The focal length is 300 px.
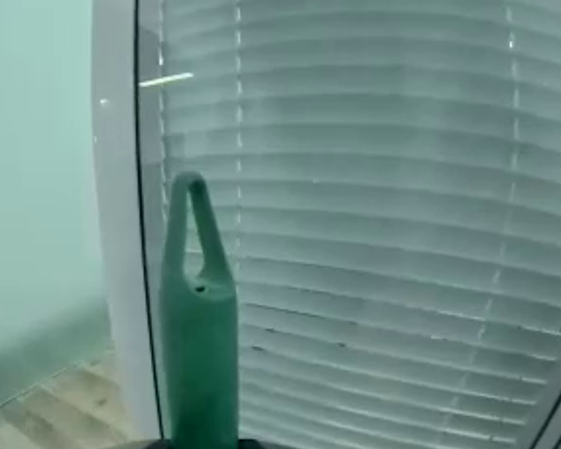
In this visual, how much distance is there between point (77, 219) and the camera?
1089 millimetres

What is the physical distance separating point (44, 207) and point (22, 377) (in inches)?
27.34

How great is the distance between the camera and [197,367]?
2.89 inches

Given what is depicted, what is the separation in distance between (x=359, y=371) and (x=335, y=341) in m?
0.035

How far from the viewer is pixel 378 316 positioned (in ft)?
0.788

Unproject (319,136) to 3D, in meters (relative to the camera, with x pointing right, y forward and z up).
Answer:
(0.032, 0.243, 0.069)

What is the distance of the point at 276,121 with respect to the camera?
0.250m

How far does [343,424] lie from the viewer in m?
0.249

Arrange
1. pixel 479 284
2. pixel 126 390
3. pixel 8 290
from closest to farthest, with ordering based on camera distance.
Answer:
pixel 479 284 → pixel 126 390 → pixel 8 290

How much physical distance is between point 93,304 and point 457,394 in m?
1.388

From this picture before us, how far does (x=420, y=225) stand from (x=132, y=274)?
0.258m

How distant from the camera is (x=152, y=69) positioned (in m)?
0.261

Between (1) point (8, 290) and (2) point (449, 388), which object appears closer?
(2) point (449, 388)

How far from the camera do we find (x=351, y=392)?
0.247 m

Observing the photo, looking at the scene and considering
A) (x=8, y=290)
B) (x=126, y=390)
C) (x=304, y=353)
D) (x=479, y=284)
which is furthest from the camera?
(x=8, y=290)

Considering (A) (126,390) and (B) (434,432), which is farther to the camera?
(A) (126,390)

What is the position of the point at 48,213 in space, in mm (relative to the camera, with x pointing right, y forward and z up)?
(-887, 953, 85)

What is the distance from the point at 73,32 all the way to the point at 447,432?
5.350ft

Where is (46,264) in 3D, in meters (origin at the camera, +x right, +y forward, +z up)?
(-0.908, 0.935, -0.120)

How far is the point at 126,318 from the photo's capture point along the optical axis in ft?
0.906

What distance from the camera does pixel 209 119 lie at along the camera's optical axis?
0.262 m

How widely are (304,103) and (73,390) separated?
4.165ft

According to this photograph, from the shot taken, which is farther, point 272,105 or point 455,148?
point 272,105
